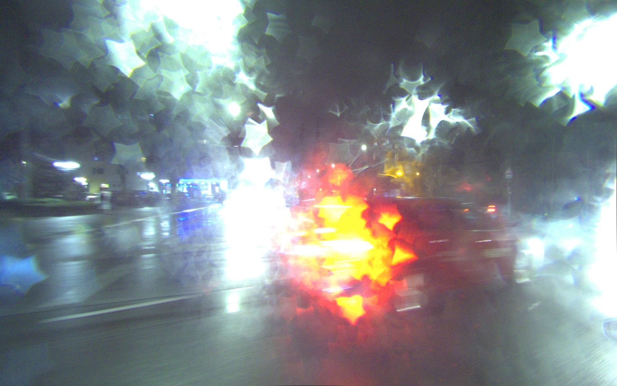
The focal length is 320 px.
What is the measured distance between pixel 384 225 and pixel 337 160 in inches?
102

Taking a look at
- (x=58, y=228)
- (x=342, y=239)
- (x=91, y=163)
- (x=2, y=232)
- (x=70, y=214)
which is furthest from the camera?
(x=91, y=163)

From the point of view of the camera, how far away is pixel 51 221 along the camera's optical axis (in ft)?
52.9

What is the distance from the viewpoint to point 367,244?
3.67m

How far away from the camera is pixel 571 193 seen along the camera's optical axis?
45915mm

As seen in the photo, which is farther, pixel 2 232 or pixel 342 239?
pixel 2 232

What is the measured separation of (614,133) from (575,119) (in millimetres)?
7109

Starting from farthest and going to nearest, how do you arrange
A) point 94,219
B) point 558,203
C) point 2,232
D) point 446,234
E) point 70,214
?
point 558,203
point 70,214
point 94,219
point 2,232
point 446,234

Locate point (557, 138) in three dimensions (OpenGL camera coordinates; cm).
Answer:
(3041, 678, -3904)

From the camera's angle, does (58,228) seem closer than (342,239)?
No

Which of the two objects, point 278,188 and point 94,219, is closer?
point 94,219

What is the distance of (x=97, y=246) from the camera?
9410 millimetres

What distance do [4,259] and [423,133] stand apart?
93.0 feet

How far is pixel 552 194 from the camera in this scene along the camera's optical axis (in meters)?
43.7

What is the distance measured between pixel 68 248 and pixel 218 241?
424cm

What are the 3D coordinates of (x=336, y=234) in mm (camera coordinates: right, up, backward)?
(299, -430, -3638)

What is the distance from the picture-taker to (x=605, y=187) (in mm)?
46502

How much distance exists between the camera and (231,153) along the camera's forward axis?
5463cm

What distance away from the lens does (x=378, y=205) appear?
404 cm

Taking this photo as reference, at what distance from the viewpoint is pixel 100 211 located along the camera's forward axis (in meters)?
23.3

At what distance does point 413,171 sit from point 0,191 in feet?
109

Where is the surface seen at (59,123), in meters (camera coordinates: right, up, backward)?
(-38.64, 10.57, -48.57)

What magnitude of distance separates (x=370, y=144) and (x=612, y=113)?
141 feet
